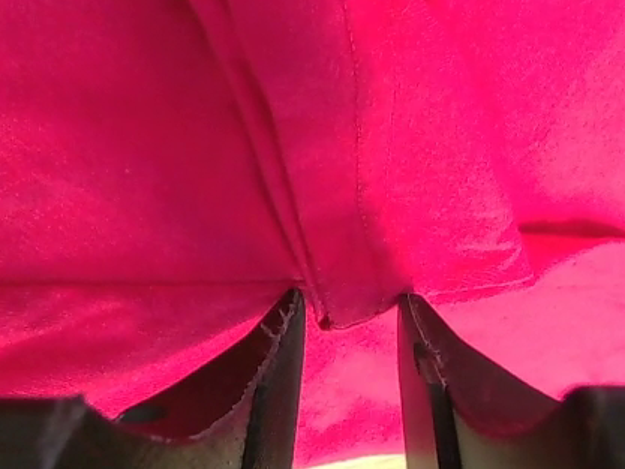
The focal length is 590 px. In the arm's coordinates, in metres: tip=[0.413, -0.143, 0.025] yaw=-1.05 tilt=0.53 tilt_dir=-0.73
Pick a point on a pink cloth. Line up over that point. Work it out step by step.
Pink cloth: at (537, 99)
Going straight down, the gripper lands at: (348, 293)
Error right in the picture ≈ 0.060 m
Error up in the picture ≈ 0.036 m
Picture right, in the arm's axes = (cos(yaw), sin(yaw)) = (cos(-1.05), sin(-1.05)) = (0.498, -0.867)
Picture up, in the arm's axes = (-sin(yaw), cos(yaw)) = (0.867, 0.498)
Move = error right × picture right + error up × picture up = 0.060 × (0.498, -0.867) + 0.036 × (0.867, 0.498) = (0.061, -0.034) m
New position = tip + move = (0.413, -0.143) + (0.061, -0.034) = (0.474, -0.177) m
Distance to move = √(0.061² + (-0.034)²) = 0.070 m
Lined up to begin with (within 0.02 m)? 0.070 ≥ 0.02, so no
